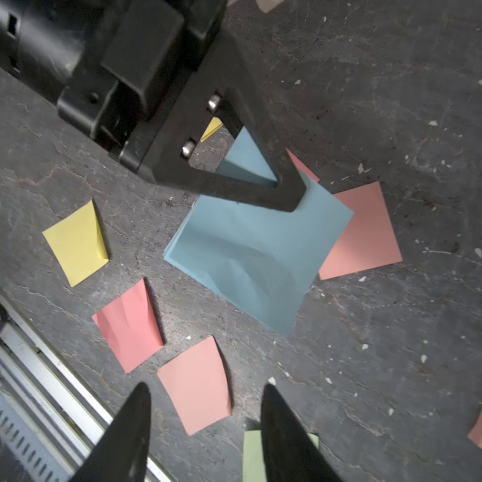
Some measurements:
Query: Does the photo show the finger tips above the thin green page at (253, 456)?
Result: yes
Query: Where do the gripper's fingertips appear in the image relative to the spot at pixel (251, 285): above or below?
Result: below
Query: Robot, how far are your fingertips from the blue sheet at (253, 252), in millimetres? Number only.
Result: 70
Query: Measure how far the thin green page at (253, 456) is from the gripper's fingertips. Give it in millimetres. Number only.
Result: 250
